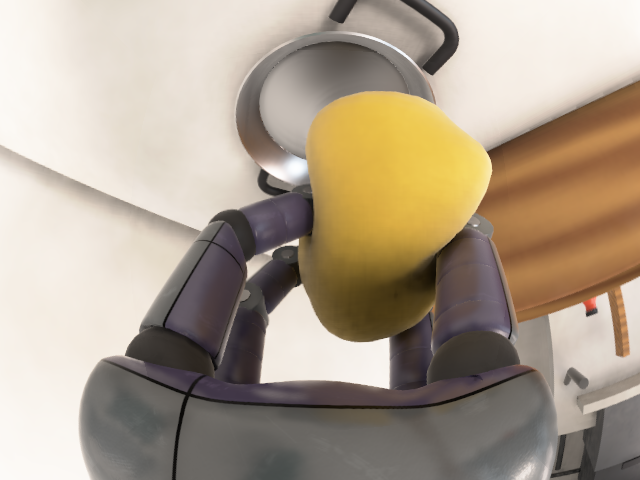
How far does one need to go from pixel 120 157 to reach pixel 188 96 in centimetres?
13.6

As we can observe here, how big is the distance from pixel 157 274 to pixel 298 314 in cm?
28.9

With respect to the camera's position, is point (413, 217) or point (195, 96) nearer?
point (413, 217)

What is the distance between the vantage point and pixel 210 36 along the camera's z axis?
11.4cm

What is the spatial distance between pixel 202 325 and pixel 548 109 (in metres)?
0.299

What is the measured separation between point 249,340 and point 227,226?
4.9 cm

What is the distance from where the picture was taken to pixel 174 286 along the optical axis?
0.175 ft

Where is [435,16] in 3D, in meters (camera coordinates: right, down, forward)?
(0.066, -0.128, 0.085)

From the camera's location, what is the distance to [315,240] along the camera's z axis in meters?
0.089

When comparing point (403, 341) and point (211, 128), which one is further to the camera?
point (211, 128)

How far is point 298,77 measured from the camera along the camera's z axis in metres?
0.147

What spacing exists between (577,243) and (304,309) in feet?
1.578

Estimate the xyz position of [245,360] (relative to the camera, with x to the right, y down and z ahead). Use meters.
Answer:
(-0.029, 0.048, 0.085)

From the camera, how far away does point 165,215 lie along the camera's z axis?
12.70 inches

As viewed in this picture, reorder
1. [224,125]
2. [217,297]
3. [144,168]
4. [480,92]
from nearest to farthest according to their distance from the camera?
1. [217,297]
2. [480,92]
3. [224,125]
4. [144,168]

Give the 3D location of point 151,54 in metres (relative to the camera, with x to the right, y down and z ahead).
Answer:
(-0.129, -0.142, 0.114)

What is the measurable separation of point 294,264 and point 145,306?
30.4 cm

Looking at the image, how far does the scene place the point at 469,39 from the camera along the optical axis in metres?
0.106

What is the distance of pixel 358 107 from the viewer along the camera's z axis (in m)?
0.062

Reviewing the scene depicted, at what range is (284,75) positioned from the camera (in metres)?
0.145

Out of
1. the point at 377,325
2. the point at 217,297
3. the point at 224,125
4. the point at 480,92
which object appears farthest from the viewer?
the point at 224,125

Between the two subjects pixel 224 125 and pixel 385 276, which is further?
pixel 224 125

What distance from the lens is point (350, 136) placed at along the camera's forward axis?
65 millimetres
